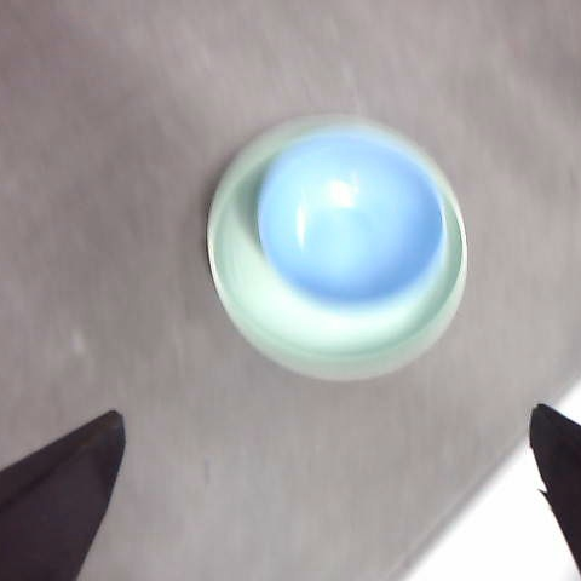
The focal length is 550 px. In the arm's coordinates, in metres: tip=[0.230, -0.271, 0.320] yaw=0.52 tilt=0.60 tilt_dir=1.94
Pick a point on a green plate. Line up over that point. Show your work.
Green plate: at (324, 341)
Going straight down, the gripper lands at: (293, 421)
Gap right in the image ≈ 0.023 m
Gap up in the image ≈ 0.059 m
Image right, in the arm's axes = (cos(yaw), sin(yaw)) = (cos(0.52), sin(0.52)) = (0.868, 0.497)
Image up, in the arm's axes = (-sin(yaw), cos(yaw)) = (-0.497, 0.868)
Move = gap right × image right + gap up × image up = 0.023 × (0.868, 0.497) + 0.059 × (-0.497, 0.868) = (-0.009, 0.063) m
Goal = tip + move = (0.230, -0.271) + (-0.009, 0.063) = (0.221, -0.208) m
Distance to move = √((-0.009)² + 0.063²) = 0.064 m
Lined up to begin with (within 0.02 m)? 0.064 ≥ 0.02, so no
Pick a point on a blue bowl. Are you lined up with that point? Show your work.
Blue bowl: at (351, 214)
Going straight down, the gripper lands at: (293, 421)
Gap right in the image ≈ 0.045 m
Gap up in the image ≈ 0.162 m
Image right, in the arm's axes = (cos(yaw), sin(yaw)) = (cos(0.52), sin(0.52)) = (0.868, 0.497)
Image up, in the arm's axes = (-sin(yaw), cos(yaw)) = (-0.497, 0.868)
Move = gap right × image right + gap up × image up = 0.045 × (0.868, 0.497) + 0.162 × (-0.497, 0.868) = (-0.041, 0.163) m
Goal = tip + move = (0.230, -0.271) + (-0.041, 0.163) = (0.189, -0.108) m
Distance to move = √((-0.041)² + 0.163²) = 0.168 m
Lined up (within 0.02 m)? 0.168 ≥ 0.02, so no
